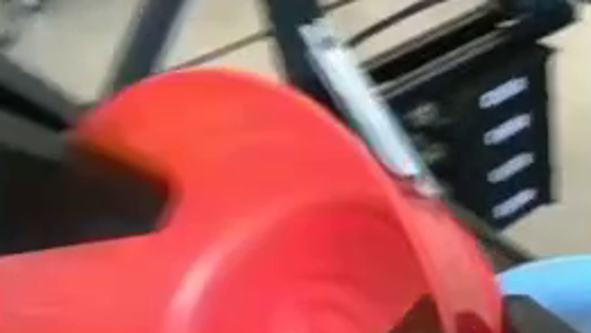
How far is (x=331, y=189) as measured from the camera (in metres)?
0.16

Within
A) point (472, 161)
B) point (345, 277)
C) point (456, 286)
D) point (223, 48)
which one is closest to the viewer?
point (456, 286)

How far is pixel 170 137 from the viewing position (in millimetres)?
165

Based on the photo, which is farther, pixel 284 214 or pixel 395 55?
pixel 395 55

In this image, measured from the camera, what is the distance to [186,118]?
16.0 cm

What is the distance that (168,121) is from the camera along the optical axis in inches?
6.37

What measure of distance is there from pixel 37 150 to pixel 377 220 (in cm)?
7.0

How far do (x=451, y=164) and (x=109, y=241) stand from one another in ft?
1.54

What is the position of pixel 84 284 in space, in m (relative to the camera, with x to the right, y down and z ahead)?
(-0.047, 0.027, 0.176)

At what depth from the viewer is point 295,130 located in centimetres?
14.8

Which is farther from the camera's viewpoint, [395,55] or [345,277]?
[395,55]

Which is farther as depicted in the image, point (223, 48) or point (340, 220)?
point (223, 48)

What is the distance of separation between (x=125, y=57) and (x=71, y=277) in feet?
1.14

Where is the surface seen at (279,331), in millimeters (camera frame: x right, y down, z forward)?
(-3, 38, 170)

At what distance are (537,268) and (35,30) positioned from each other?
9.805 feet

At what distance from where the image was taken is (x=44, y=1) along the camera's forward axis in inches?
131.45

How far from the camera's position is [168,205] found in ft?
0.56

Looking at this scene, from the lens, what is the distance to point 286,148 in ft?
0.51

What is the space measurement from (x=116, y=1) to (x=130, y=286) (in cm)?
313.2

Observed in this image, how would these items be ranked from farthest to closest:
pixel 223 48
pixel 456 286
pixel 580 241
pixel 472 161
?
1. pixel 223 48
2. pixel 580 241
3. pixel 472 161
4. pixel 456 286

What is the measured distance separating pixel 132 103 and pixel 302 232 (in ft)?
0.15

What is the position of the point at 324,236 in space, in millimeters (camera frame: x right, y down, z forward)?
(7, 16, 163)

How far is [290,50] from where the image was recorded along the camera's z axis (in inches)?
20.32
